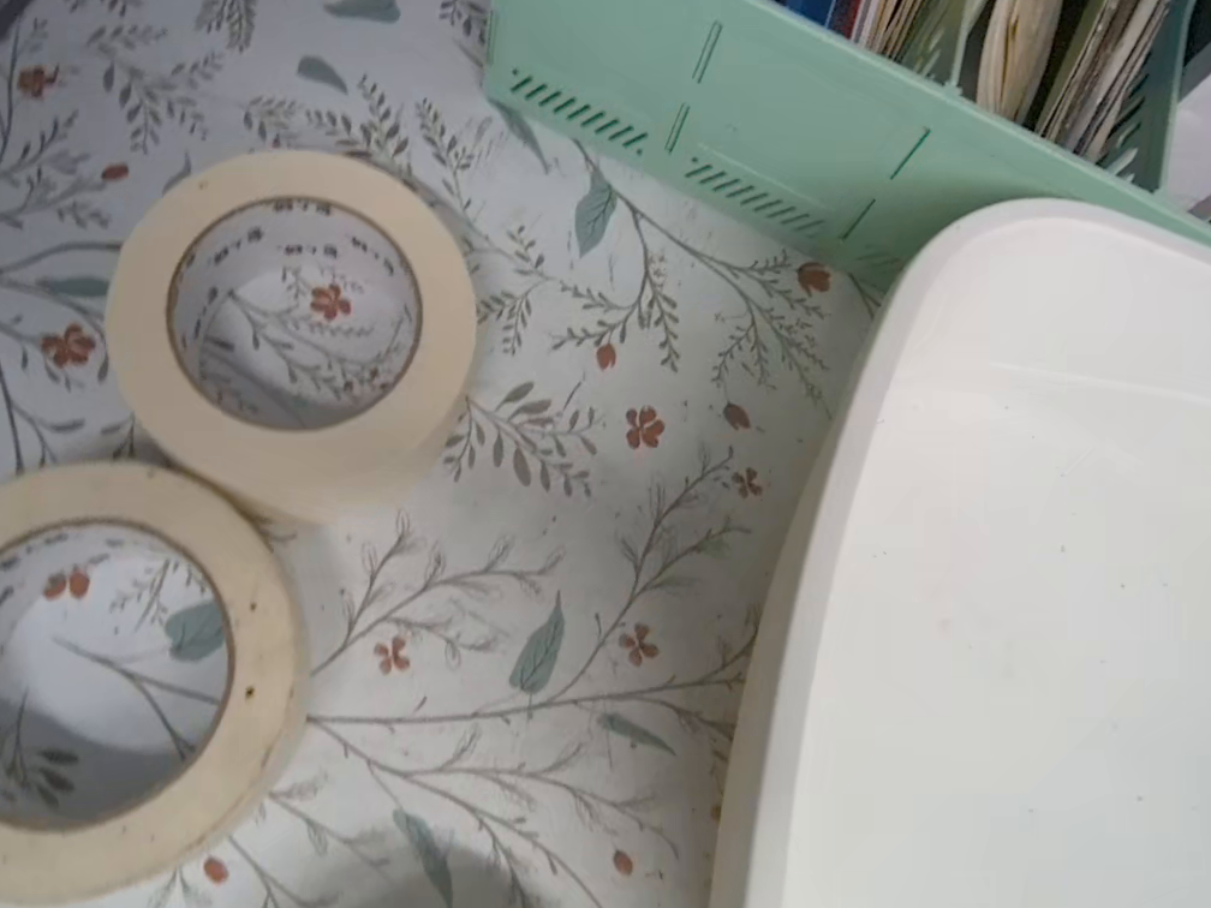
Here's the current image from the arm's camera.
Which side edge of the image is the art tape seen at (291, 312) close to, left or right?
Left.
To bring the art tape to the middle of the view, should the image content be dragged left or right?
Right.
